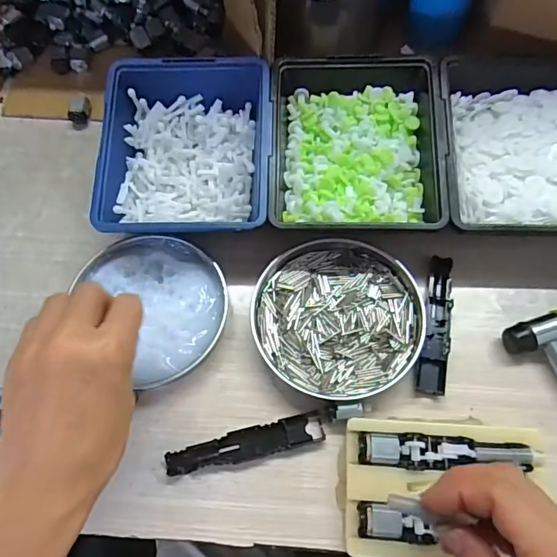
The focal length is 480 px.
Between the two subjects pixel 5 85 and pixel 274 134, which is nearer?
pixel 274 134

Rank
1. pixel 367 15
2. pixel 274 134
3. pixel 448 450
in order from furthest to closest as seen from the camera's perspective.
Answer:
1. pixel 367 15
2. pixel 274 134
3. pixel 448 450

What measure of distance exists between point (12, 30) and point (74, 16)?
0.221 ft

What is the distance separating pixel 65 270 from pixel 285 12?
0.329 metres

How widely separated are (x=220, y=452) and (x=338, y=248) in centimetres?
19.5

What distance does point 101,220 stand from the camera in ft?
1.315

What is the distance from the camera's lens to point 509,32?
0.453 metres

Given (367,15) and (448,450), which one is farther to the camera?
(367,15)

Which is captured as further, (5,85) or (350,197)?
(5,85)

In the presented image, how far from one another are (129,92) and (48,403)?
1.005 ft

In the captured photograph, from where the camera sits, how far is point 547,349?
377 mm

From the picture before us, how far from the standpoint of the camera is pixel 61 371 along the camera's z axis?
0.257 metres

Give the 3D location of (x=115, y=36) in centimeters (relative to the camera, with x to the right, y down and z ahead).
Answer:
(-19.1, -28.3, 56.3)

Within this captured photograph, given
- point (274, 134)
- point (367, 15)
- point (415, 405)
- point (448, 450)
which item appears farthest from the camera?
point (367, 15)

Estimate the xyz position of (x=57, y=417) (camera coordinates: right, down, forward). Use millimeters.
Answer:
(-115, 72, 251)

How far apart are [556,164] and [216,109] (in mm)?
304

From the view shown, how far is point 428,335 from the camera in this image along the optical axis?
15.71 inches

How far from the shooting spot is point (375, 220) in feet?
1.332

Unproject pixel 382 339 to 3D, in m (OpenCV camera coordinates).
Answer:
(0.085, 0.049, 0.391)

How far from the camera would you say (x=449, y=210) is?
1.259ft

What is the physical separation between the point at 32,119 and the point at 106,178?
0.183 metres

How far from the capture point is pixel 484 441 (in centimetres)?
34.4

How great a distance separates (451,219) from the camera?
15.06 inches
